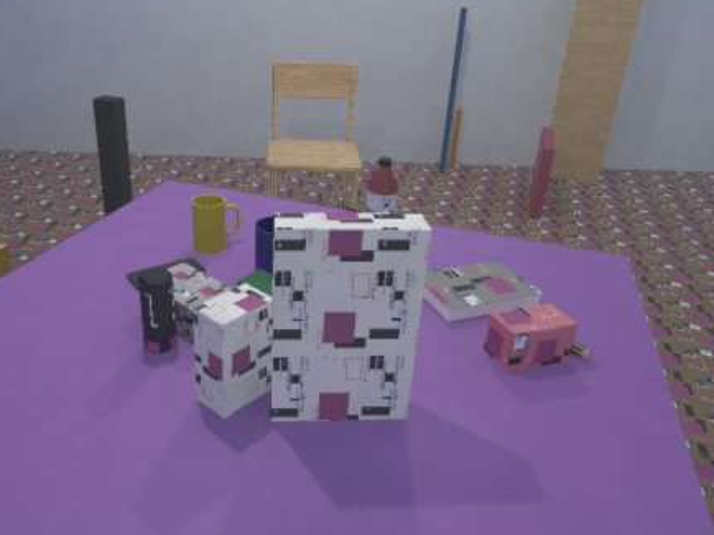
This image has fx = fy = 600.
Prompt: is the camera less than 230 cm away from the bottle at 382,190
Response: Yes.

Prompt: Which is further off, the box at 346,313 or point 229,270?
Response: Point 229,270.

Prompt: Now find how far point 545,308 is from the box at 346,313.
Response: ~42.3 cm.

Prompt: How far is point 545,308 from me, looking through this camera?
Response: ~106.1 cm.

